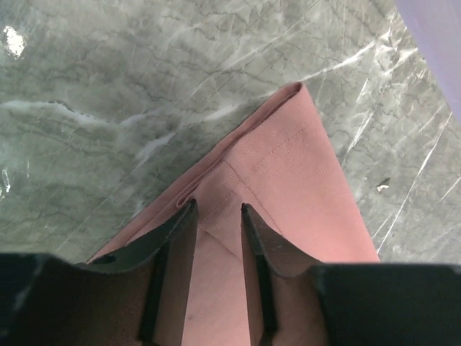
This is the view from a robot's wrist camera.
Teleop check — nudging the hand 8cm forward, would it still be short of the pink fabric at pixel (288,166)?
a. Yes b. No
b
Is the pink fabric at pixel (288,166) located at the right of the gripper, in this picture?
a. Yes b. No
a
